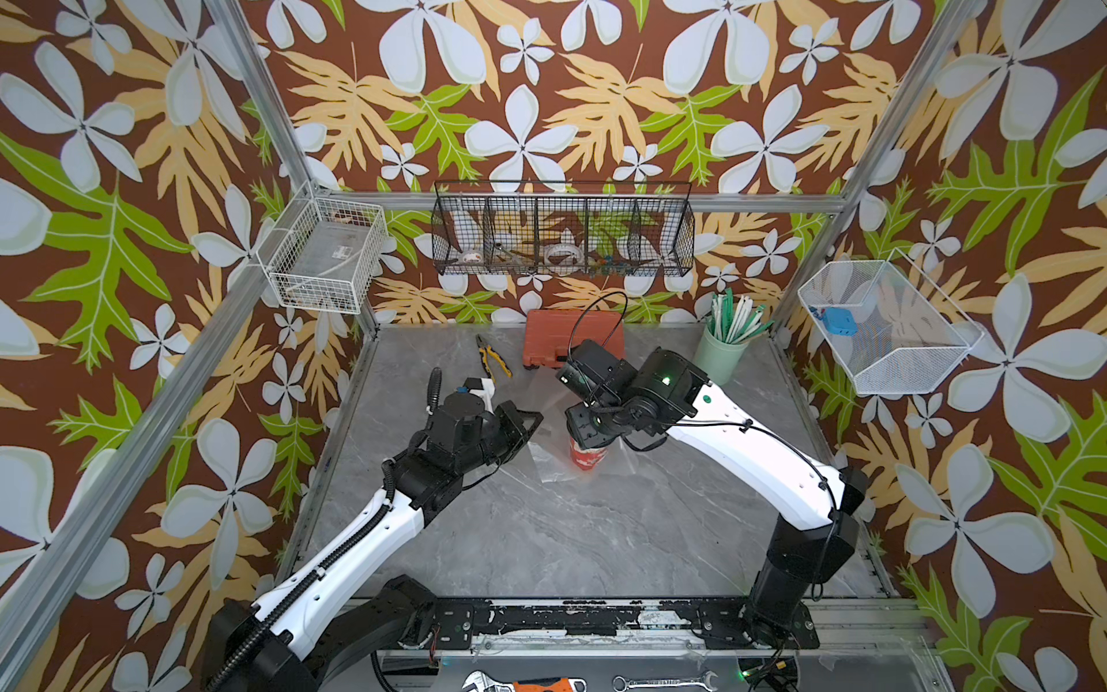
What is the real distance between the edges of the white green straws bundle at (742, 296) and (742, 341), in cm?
10.8
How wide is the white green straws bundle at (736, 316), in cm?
12.1
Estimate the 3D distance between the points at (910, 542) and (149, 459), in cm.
122.8
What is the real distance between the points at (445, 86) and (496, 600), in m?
0.962
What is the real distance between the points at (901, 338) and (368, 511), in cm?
96.3
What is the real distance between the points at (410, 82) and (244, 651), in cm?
88.3
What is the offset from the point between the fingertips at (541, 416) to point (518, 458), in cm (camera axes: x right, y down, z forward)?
-3.7, 6.7, -4.2
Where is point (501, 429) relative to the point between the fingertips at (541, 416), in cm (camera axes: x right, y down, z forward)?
-5.9, 1.1, -9.4
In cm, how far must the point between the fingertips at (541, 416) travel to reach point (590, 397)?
24.7
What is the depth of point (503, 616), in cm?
77.0
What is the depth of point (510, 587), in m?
0.802
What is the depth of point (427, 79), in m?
0.781
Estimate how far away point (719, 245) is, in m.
1.055
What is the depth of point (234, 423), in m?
0.725
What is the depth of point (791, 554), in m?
0.468
